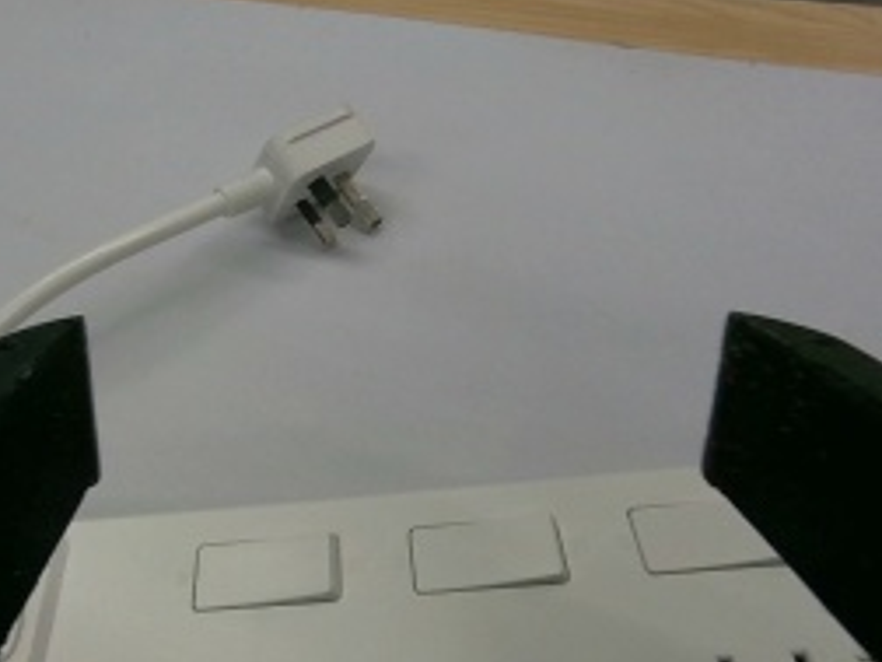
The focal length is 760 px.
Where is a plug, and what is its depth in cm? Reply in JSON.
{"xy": [313, 155], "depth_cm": 23.1}
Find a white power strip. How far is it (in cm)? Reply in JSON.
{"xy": [586, 600], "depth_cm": 14.0}
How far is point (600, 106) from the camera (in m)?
0.284
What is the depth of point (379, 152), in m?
0.282
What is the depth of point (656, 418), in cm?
19.2
